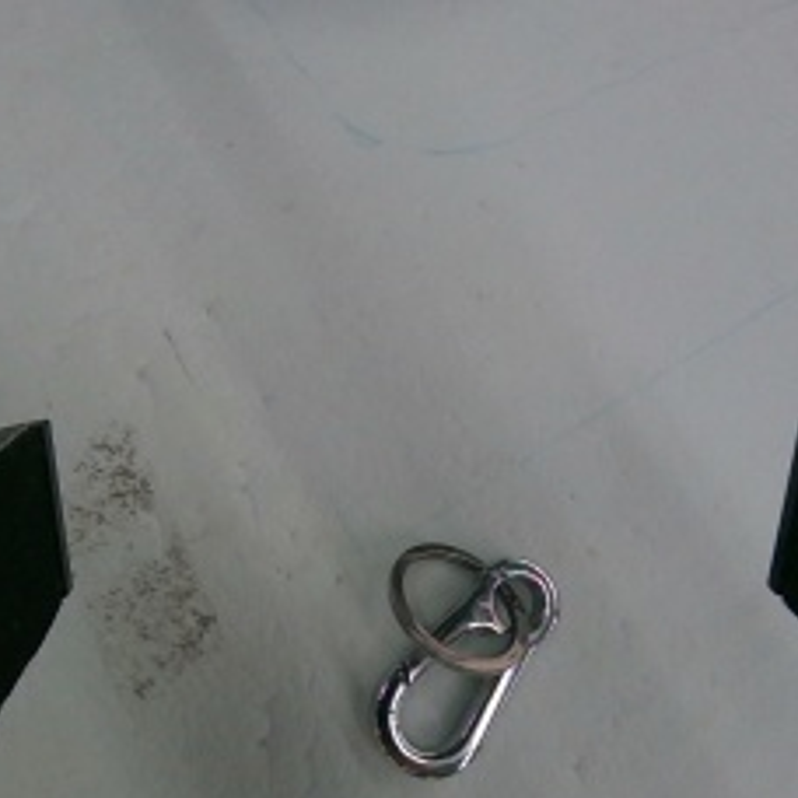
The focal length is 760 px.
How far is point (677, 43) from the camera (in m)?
0.213
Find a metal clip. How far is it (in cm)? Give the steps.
Position in the image: (519, 621)
Opposite edges: (451, 776), (478, 560)
Size in pixels = √((478 − 451)² + (776 − 560)²) = 218 px
Actual size ≈ 4.3 cm
Depth = focal length × actual size / size in pixels = 760 × 4.3 / 218 = 15.0 cm
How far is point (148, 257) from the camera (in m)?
0.175
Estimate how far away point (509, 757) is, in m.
0.153
